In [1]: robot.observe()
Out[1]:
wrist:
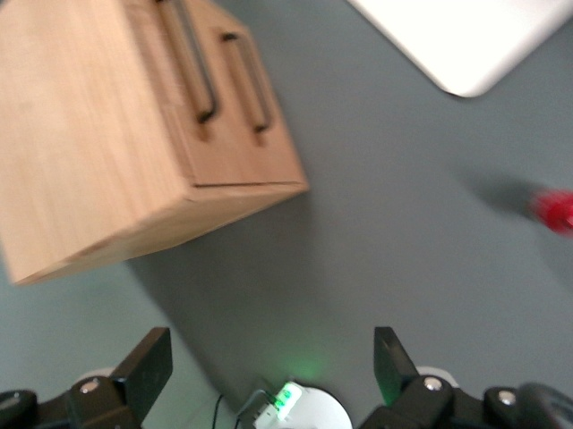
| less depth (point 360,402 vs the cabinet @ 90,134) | cabinet @ 90,134 |
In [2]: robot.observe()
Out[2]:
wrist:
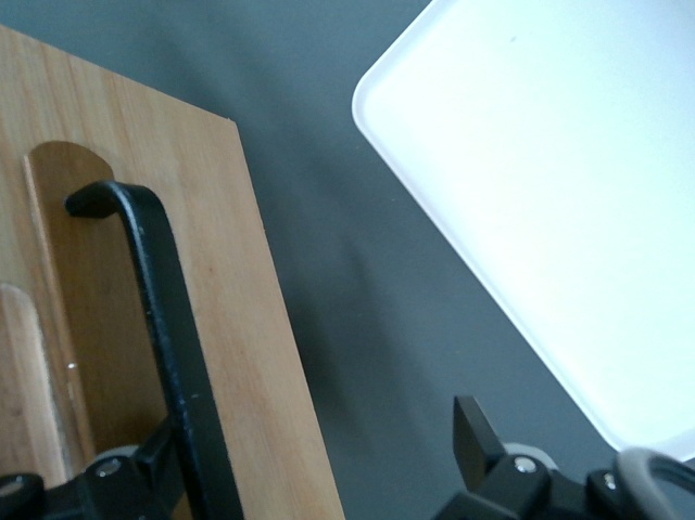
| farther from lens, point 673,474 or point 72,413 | point 72,413 |
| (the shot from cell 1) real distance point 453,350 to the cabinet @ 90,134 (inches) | 24.4 |
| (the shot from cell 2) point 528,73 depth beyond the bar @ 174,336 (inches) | 8.0 |
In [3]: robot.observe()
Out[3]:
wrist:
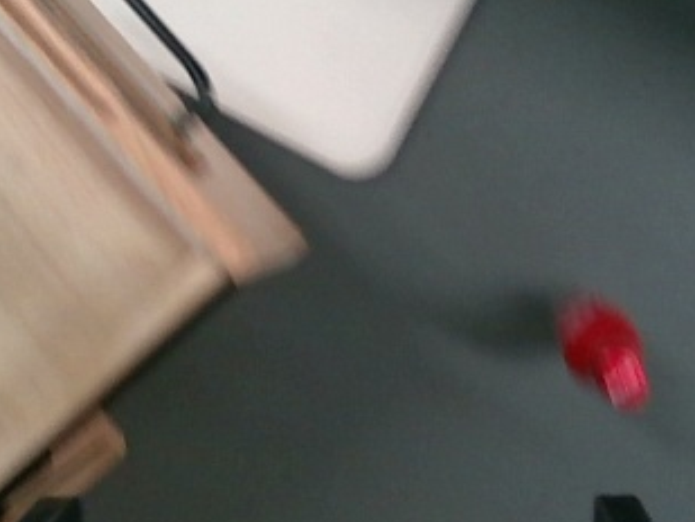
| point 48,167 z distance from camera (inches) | 17.8 |
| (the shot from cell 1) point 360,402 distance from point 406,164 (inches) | 18.2 |
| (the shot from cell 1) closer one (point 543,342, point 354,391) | point 543,342 |
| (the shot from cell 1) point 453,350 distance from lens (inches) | 22.8 |
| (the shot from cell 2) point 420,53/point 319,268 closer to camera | point 420,53 |
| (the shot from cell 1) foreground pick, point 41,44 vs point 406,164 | point 41,44 |
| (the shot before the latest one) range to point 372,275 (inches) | 15.4 |
